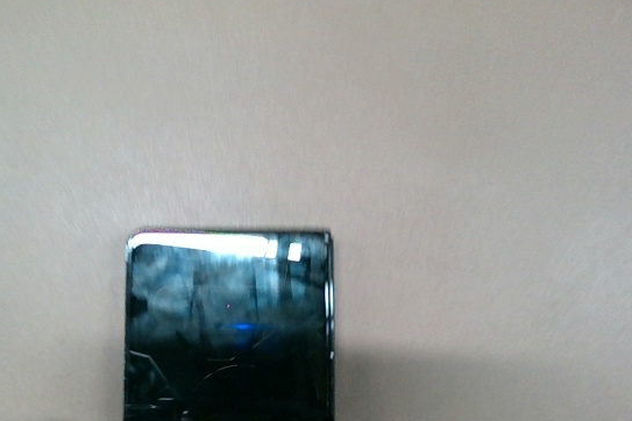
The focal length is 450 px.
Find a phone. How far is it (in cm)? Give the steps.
Location: (229, 420)
Edge pixels: (125, 387), (333, 387)
Size in the image = 333 - 125 = 208 px
Actual size ≈ 7.0 cm
Depth = focal length * actual size / size in the image = 450 * 7.0 / 208 = 15.1 cm
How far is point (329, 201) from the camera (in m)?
0.164
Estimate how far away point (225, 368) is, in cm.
15.2
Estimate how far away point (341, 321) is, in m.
0.162
